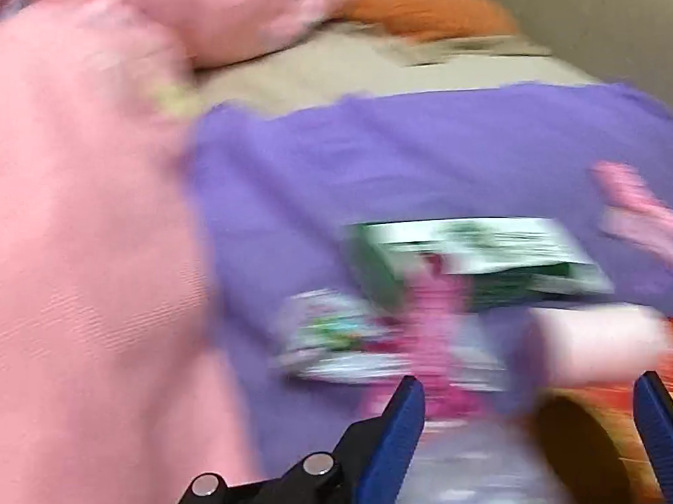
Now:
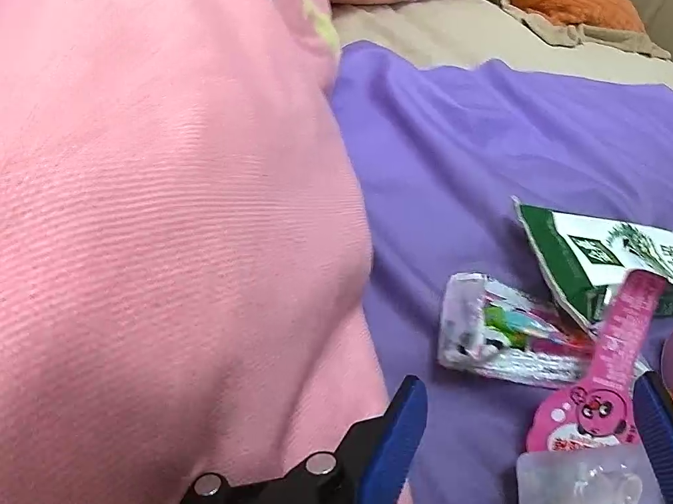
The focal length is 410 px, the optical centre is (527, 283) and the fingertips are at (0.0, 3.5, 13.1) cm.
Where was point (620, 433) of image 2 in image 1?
[455, 419]
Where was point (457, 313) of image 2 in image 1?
[288, 329]
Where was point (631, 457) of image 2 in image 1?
[476, 439]
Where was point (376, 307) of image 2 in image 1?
[225, 335]
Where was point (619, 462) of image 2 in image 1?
[463, 446]
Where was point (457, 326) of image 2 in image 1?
[287, 339]
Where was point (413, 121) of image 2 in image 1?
[266, 167]
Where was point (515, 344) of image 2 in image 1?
[349, 348]
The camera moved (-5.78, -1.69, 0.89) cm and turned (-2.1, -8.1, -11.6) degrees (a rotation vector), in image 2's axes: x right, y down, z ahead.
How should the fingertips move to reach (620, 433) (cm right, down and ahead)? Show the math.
In image 1: (455, 419)
Lens distortion: too large to triangulate
Depth ≈ 16.4 cm
Right of the camera ≈ 4.0 cm
Down from the camera ≈ 6.4 cm
Offset = (right, down, depth) - fingertips = (4.0, 6.4, 16.4) - (0.0, 3.5, 13.1) = (4.0, 2.9, 3.3) cm
Would closing now pinch that exact spot? no
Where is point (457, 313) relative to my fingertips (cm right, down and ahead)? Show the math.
In image 1: (288, 329)
Lens distortion: too large to triangulate
Depth ≈ 17.7 cm
Right of the camera = (x - centre x) * depth / focal length = (457 - 527) * 17.7 / 410 = -3.0 cm
Down from the camera = (y - centre y) * depth / focal length = (313 - 283) * 17.7 / 410 = 1.3 cm
Offset = (right, down, depth) - fingertips = (-3.0, 1.3, 17.7) - (0.0, 3.5, 13.1) = (-3.0, -2.2, 4.6) cm
Would closing now pinch that exact spot? no
